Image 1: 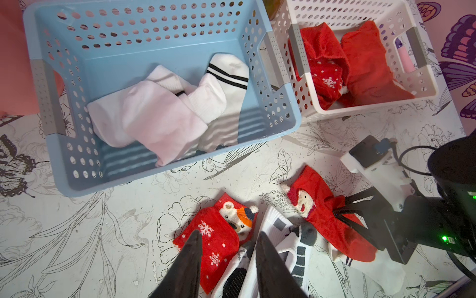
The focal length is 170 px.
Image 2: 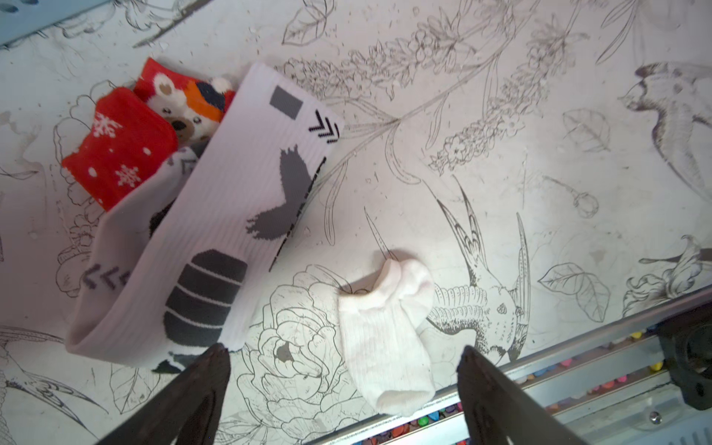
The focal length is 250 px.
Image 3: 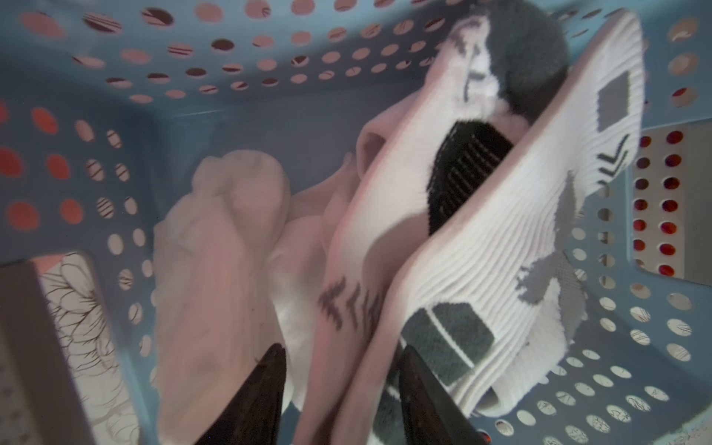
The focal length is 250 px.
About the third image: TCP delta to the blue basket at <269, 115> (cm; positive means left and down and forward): (4.3, -7.3, 9.2)
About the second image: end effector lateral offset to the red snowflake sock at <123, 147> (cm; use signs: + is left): 15.5
